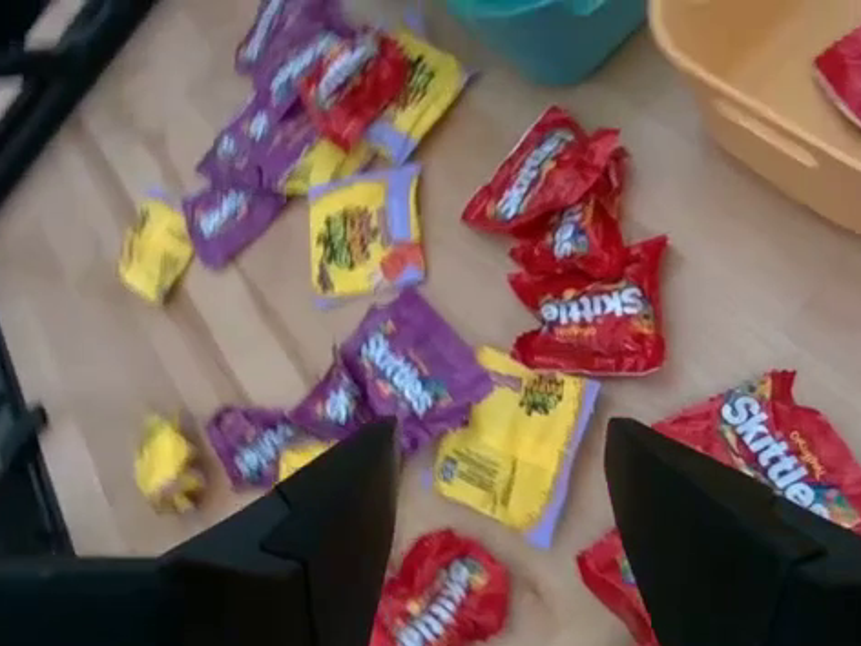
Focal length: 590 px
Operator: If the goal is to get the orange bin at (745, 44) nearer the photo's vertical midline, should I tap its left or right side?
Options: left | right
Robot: right
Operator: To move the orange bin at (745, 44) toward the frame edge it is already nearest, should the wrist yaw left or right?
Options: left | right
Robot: left
